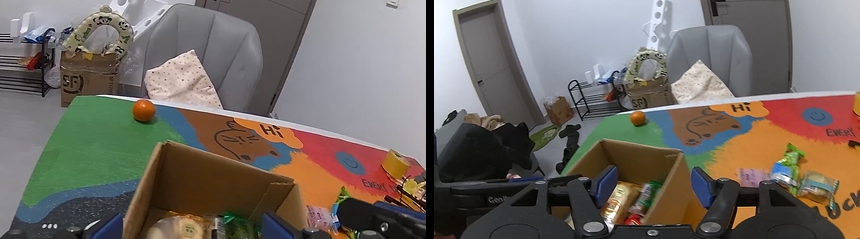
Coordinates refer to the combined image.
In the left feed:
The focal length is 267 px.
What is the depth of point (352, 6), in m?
1.26
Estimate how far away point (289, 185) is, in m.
0.27
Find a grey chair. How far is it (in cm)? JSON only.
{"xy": [207, 54], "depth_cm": 106.1}
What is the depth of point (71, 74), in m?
1.54
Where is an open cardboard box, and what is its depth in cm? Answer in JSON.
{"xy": [217, 175], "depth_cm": 28.2}
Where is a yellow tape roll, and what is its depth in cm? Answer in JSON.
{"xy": [395, 161], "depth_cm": 57.1}
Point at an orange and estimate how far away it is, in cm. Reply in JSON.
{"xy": [144, 111], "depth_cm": 46.9}
